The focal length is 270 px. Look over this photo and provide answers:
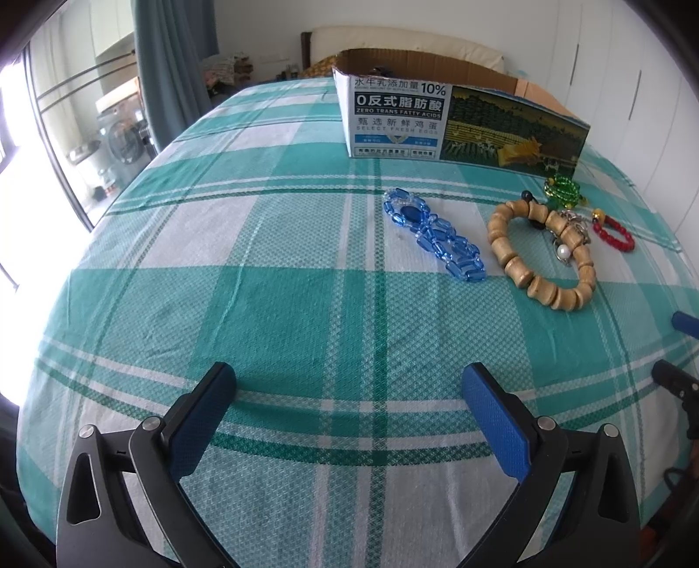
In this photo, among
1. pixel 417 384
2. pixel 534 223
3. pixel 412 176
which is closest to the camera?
pixel 417 384

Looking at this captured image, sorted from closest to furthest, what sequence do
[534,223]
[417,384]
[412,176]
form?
1. [417,384]
2. [534,223]
3. [412,176]

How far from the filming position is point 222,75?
4.646ft

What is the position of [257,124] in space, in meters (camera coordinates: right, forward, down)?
(-0.120, 0.303, -0.223)

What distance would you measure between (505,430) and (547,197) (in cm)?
24.5

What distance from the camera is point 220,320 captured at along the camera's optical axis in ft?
0.417

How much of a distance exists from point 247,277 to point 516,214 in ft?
0.603

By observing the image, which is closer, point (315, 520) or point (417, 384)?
point (315, 520)

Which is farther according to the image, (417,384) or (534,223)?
(534,223)

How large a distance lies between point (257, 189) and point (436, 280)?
0.152m

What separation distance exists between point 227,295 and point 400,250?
0.331 feet

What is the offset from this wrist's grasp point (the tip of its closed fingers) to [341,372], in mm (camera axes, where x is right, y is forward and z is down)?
(-2, -18, 1)

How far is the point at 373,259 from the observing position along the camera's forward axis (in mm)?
151

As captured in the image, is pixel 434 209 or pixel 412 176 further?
pixel 412 176

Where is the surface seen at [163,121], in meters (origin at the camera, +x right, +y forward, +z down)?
(-1.089, 1.093, -0.997)

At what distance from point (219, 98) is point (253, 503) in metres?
2.269

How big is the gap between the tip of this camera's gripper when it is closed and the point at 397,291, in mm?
43

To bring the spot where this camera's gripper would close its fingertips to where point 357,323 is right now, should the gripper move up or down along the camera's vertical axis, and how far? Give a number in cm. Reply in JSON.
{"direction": "up", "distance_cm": 1.9}

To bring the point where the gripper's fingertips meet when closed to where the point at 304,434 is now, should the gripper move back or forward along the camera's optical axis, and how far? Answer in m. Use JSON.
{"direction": "back", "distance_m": 0.035}

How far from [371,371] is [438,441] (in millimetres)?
42

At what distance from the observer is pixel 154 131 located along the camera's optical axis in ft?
3.582

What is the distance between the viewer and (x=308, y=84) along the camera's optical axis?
1.588ft

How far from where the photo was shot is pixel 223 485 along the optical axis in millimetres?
80

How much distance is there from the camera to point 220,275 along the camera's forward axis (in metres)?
0.145

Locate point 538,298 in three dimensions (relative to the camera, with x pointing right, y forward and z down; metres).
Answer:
(0.110, 0.127, 0.005)

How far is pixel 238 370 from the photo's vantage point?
0.112m

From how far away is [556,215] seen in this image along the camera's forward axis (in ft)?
0.482
